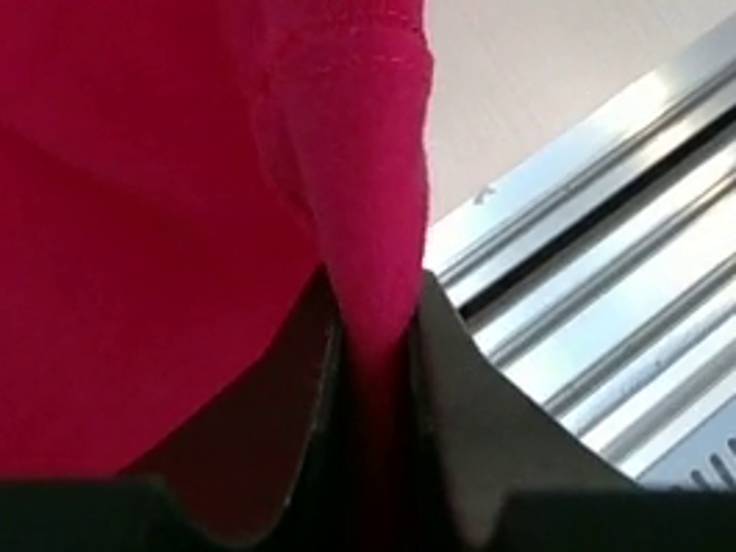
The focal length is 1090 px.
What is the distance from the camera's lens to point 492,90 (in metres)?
0.44

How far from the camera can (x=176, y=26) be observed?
350 mm

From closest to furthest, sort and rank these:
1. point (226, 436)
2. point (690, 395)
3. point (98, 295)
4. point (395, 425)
point (226, 436), point (395, 425), point (98, 295), point (690, 395)

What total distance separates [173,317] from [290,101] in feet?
0.68

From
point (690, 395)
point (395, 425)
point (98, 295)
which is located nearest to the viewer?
point (395, 425)

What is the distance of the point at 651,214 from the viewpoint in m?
0.46

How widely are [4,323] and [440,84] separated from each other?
191 millimetres

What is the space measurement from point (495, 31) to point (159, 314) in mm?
193

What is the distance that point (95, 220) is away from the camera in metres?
0.35

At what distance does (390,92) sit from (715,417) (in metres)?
0.37

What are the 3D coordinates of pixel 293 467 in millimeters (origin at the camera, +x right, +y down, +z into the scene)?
(-5, 14, 82)

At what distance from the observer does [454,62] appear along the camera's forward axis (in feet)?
1.43

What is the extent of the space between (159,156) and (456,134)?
0.14m

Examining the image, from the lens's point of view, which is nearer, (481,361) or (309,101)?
(481,361)

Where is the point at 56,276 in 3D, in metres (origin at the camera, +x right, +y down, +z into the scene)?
(-0.098, -0.001, 0.348)

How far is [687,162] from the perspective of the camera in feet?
1.51

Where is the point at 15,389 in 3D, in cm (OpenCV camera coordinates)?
(-11.0, 3.5, 34.5)

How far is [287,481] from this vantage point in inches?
3.17

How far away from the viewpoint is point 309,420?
0.09 meters

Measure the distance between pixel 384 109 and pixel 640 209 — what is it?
1.133 feet

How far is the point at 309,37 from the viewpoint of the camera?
132mm

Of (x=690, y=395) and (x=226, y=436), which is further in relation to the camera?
(x=690, y=395)
